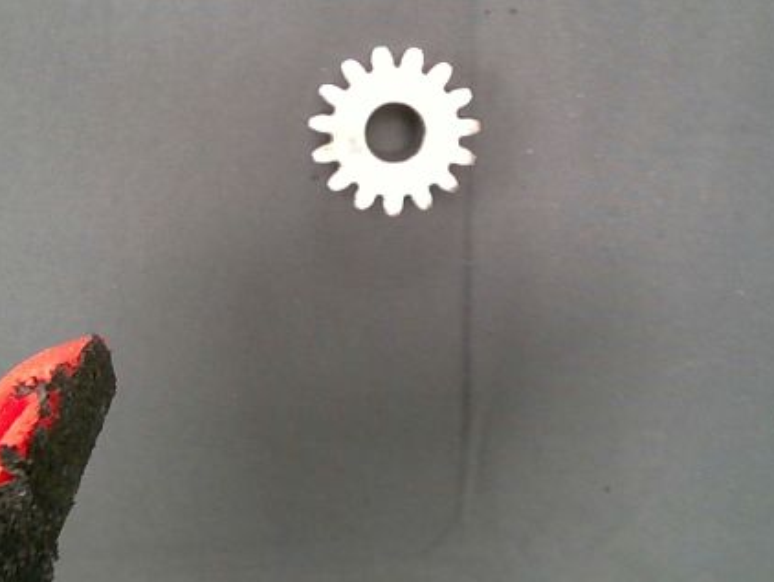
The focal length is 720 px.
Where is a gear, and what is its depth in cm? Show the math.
Pixel: (387, 85)
Edges: (345, 63), (432, 184)
Span in the image = √((432 − 345)² + (184 − 63)²) = 149 px
Actual span ≈ 3.7 cm
Distance from the camera = focal length × actual span / span in the image = 720 × 3.7 / 149 = 17.9 cm
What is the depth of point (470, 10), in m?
0.195
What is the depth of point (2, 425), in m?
0.077
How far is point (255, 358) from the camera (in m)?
0.211
